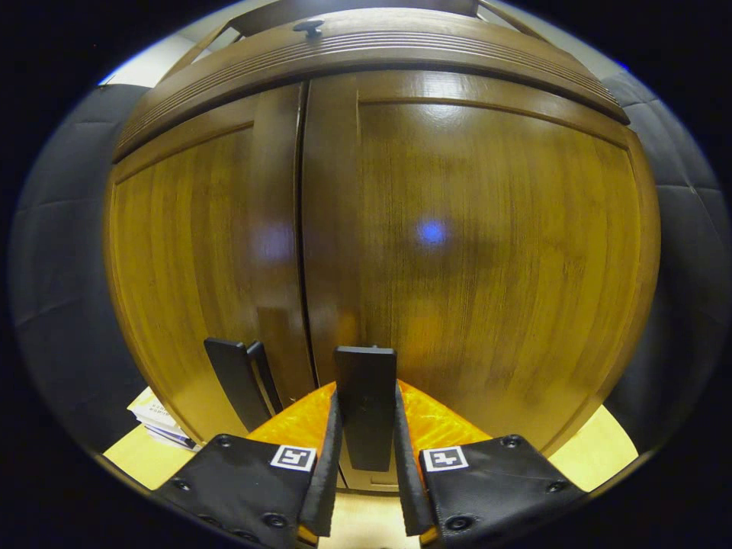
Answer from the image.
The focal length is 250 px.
Query: I'd like to know the distance between the wooden shoe cabinet at column 490, row 244 and point column 406, row 318. Use centimeters. Reply in plain English.
Result: The straight-line distance between the wooden shoe cabinet at column 490, row 244 and point column 406, row 318 is 6.5 cm.
Query: I'd like to know the distance between point column 174, row 210 and point column 215, row 164. Use centimeters. Reply in plain English.
Result: The straight-line distance between point column 174, row 210 and point column 215, row 164 is 5.5 cm.
Query: I'd like to know the distance between point column 258, row 233 and point column 449, row 264. Use centimeters. Reply in plain English.
Result: The straight-line distance between point column 258, row 233 and point column 449, row 264 is 10.9 cm.
Query: I'd like to know the distance between point column 293, row 149 and point column 329, row 430. Use centimeters. Reply in plain English.
Result: The straight-line distance between point column 293, row 149 and point column 329, row 430 is 15.9 cm.
Query: Estimate the camera's range to the wooden shoe cabinet at column 490, row 244. Use centimeters. Reply in plain English.
Result: The wooden shoe cabinet at column 490, row 244 is at a depth of 11.7 cm.
